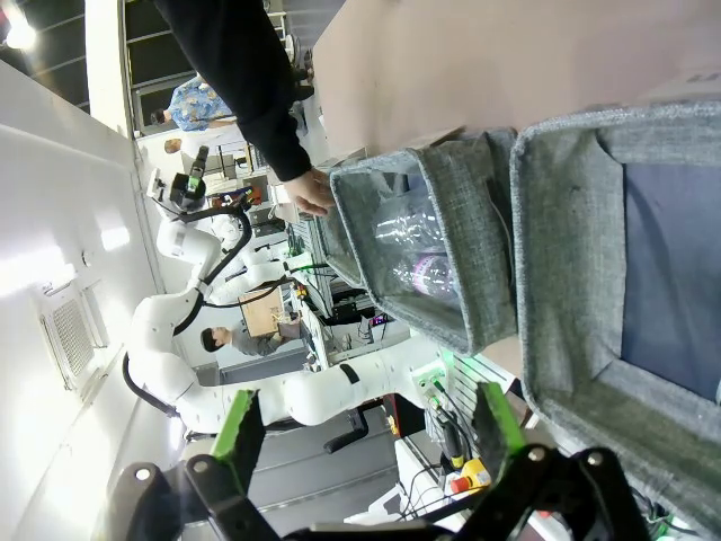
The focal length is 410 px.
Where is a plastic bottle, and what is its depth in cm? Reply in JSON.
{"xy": [407, 224], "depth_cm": 52.3}
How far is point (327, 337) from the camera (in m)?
2.372
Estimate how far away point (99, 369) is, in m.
2.873
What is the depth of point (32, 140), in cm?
227.2
